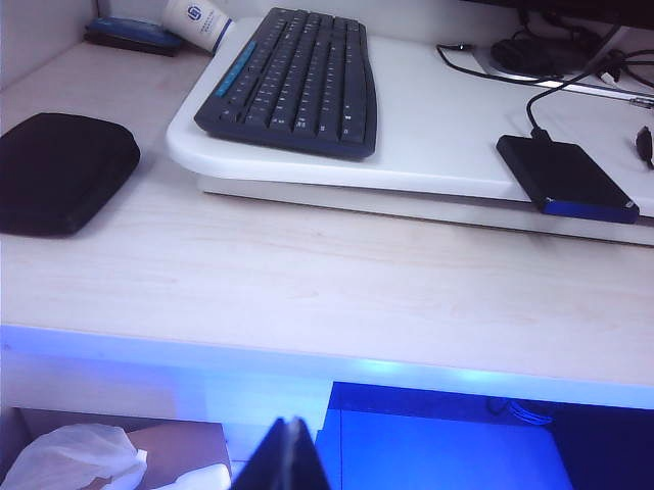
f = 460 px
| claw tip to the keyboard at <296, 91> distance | 41 cm |
